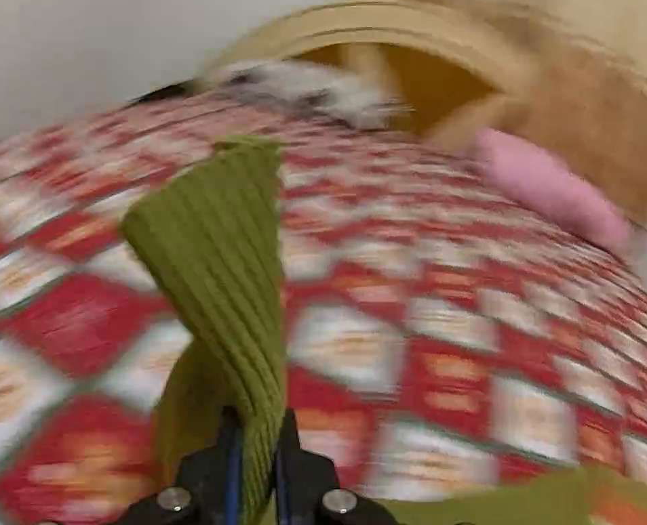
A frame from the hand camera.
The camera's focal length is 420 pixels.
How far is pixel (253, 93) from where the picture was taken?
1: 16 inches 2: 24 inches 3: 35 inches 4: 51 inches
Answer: 4
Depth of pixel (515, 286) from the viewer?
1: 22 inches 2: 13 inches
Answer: 1
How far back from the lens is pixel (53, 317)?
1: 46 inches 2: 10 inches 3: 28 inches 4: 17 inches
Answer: 2
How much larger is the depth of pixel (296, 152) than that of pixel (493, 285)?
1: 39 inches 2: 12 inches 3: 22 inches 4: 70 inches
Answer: 2
